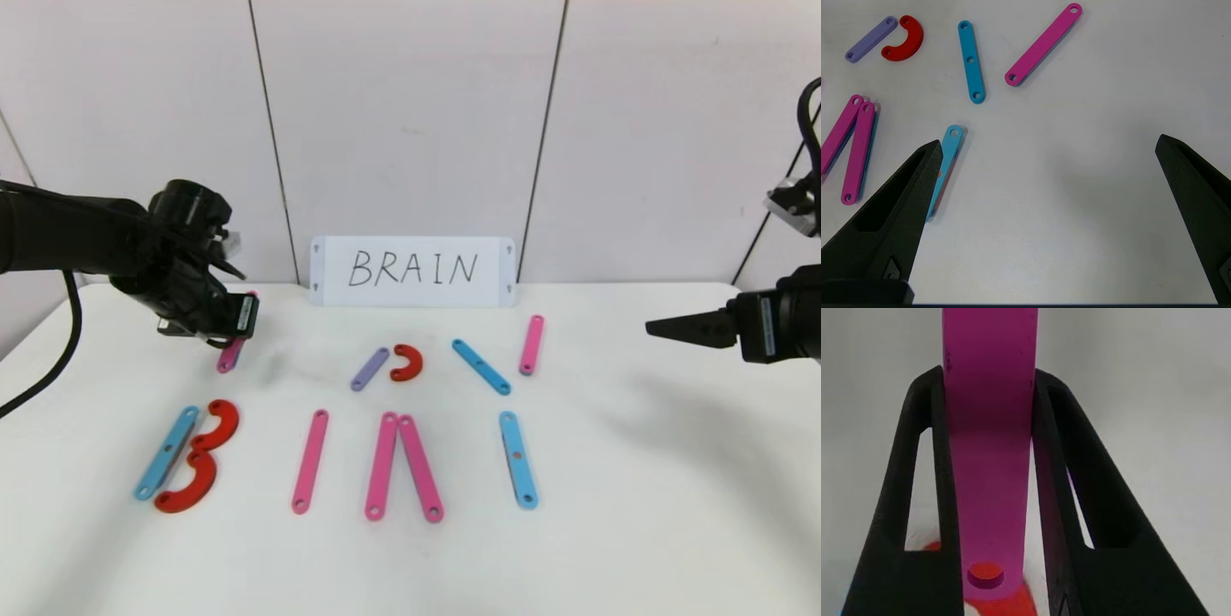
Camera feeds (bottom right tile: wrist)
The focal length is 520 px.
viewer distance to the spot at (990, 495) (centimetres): 12.8
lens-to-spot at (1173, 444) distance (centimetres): 19.9
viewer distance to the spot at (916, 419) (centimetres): 11.0
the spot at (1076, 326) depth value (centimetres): 18.2
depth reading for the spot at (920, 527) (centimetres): 19.2
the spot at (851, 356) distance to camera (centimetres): 17.4
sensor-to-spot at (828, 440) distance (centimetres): 18.0
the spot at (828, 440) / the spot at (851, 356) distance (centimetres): 3.2
